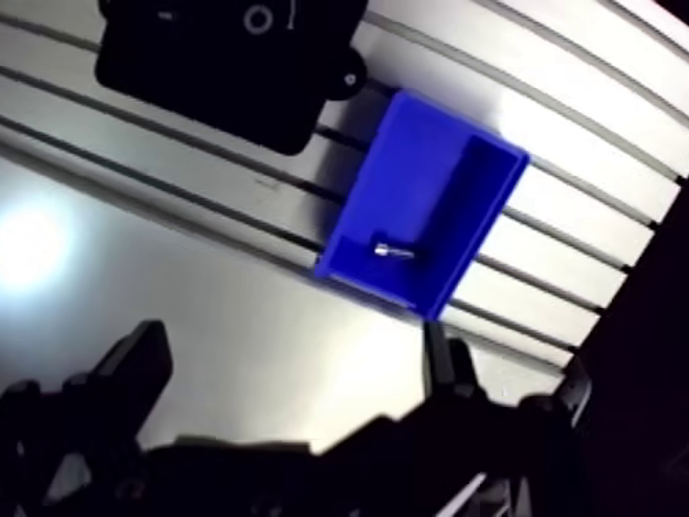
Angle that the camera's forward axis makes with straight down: 26°
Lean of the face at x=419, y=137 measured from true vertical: 89°
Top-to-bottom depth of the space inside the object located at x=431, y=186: 7 cm
